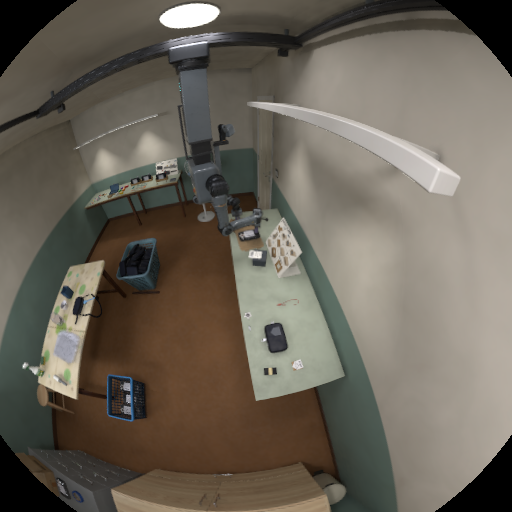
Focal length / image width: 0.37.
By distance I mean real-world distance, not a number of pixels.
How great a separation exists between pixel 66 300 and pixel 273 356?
2.30m

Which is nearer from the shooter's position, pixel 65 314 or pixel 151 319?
pixel 65 314

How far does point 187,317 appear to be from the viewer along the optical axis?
2.06 meters

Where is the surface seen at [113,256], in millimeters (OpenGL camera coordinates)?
(-2578, -9, -2726)

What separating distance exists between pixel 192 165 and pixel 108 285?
2501 millimetres

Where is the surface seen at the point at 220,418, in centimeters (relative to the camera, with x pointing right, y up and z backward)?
(-34.0, -155.6, -130.6)

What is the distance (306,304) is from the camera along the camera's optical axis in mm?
1307

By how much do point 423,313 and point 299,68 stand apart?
1576 millimetres

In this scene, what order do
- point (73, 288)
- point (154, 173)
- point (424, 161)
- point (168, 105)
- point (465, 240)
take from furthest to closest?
point (154, 173) > point (168, 105) > point (73, 288) > point (465, 240) > point (424, 161)

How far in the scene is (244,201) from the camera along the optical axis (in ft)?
12.18

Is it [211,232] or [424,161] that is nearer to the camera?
[424,161]

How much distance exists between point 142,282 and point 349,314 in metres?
2.29

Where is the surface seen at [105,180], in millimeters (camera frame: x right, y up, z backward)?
(-3114, 1562, -2794)

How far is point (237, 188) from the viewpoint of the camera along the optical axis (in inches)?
146.14

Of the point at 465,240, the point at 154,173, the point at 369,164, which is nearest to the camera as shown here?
the point at 465,240

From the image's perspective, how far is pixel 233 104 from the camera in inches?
95.96

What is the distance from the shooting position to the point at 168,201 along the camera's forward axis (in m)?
3.58

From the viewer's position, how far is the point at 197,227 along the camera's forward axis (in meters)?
3.17

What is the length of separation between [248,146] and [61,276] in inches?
157.93

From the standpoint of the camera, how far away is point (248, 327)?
1.20m

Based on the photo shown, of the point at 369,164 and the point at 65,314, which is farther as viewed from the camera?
the point at 65,314

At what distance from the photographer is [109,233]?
317.9cm

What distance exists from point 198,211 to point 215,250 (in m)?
1.19
